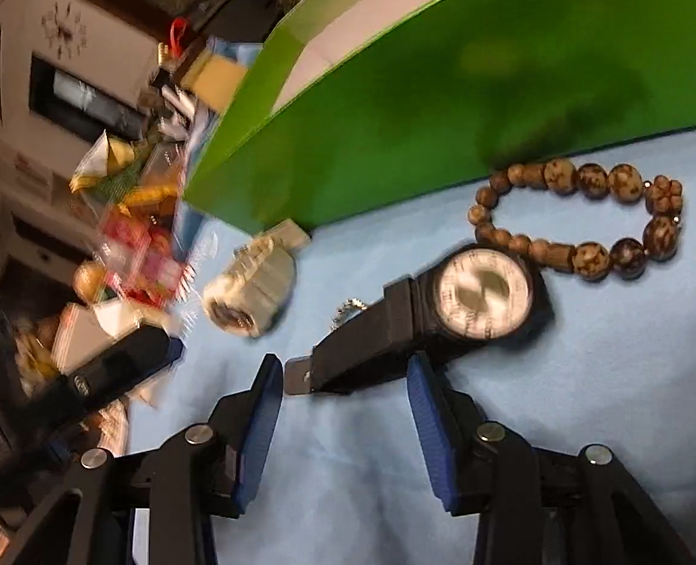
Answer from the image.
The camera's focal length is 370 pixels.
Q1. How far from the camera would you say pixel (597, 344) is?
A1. 9 centimetres

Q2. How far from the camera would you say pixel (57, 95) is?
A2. 270 centimetres

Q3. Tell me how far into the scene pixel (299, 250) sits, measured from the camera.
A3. 23 centimetres

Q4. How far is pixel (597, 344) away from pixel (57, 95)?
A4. 461 centimetres

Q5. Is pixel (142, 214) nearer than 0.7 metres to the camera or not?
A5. yep

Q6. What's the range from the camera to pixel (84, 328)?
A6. 42 centimetres

